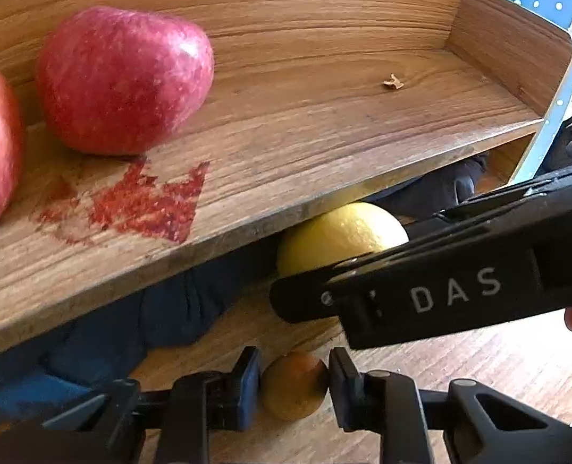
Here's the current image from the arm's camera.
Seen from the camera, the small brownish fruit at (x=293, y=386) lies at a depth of 13.2 cm.
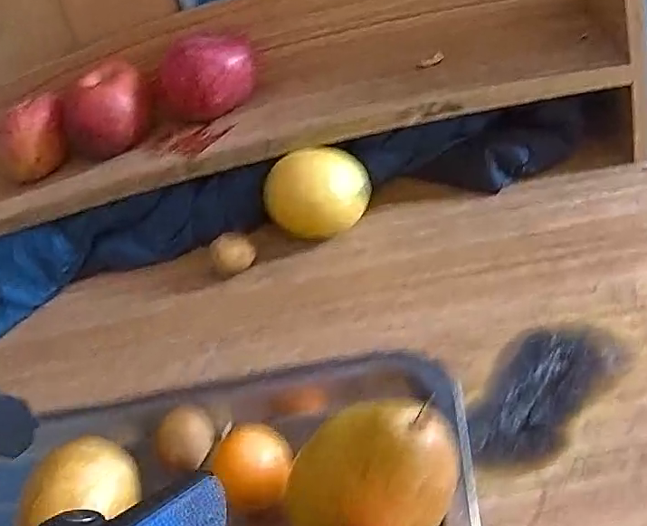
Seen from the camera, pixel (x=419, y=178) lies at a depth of 44.0 cm.
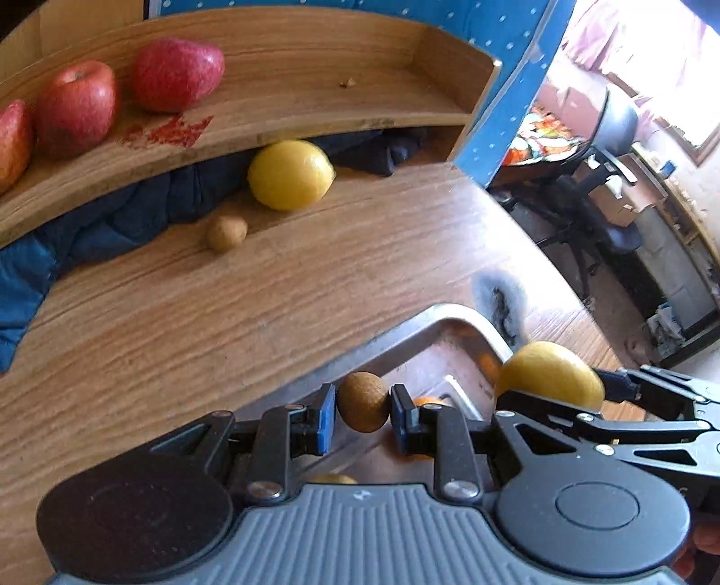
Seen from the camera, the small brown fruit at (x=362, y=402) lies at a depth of 13.5 cm.
